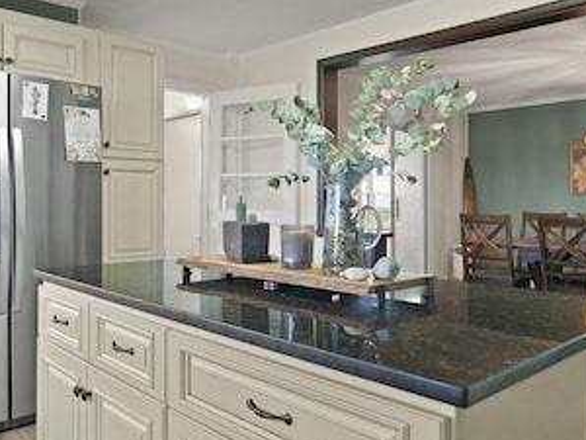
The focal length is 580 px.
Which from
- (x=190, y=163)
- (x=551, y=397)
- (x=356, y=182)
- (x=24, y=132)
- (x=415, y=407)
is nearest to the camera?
(x=415, y=407)

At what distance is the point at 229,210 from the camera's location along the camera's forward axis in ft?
15.2

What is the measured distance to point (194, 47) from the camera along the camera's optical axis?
15.5ft

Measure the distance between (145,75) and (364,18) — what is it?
5.13ft

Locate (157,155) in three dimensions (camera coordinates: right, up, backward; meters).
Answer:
(-0.86, 0.40, -3.56)

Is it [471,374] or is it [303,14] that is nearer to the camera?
[471,374]

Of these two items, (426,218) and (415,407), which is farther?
(426,218)

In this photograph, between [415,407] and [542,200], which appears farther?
[542,200]

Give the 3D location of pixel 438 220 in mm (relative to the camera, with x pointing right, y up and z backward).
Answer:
(1694, 2, -7095)

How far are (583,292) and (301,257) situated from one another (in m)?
3.60

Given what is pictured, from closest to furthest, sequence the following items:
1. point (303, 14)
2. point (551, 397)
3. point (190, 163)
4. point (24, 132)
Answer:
1. point (551, 397)
2. point (24, 132)
3. point (303, 14)
4. point (190, 163)

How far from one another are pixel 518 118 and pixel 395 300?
6.03 meters

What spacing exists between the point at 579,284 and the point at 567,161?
240 cm

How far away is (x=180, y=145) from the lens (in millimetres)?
6564

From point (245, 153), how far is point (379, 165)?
3.20 meters

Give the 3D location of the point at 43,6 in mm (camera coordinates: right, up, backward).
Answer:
(-1537, 1309, -3411)

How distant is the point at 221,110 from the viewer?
4.71 meters

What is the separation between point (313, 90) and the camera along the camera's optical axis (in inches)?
172

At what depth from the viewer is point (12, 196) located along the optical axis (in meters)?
2.68

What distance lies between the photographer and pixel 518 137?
6929 millimetres

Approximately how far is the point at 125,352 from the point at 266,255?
535 millimetres

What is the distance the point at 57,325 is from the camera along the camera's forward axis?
1821mm

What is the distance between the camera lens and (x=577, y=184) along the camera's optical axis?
6508 mm
